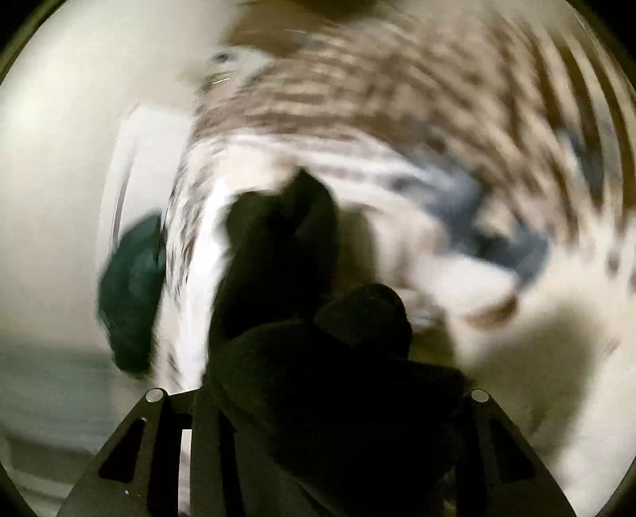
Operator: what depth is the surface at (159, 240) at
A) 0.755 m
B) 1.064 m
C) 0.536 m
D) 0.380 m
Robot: B) 1.064 m
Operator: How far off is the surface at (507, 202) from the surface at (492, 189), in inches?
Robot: 0.5 in
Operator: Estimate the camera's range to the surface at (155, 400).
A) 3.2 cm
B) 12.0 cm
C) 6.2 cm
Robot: C) 6.2 cm
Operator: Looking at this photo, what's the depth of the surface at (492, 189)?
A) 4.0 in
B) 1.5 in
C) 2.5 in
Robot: A) 4.0 in
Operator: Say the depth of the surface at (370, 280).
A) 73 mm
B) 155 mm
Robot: B) 155 mm
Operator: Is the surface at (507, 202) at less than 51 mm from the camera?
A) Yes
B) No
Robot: B) No
